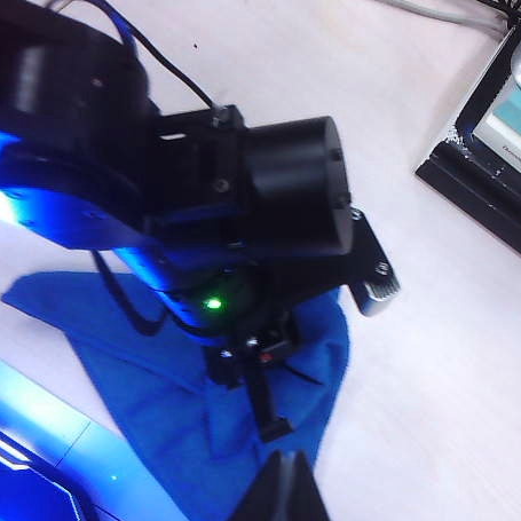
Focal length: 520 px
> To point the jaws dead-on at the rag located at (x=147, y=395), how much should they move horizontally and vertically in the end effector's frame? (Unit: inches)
left by 4.9, down by 7.4
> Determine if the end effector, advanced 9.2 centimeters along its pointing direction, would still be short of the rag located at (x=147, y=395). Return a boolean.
True
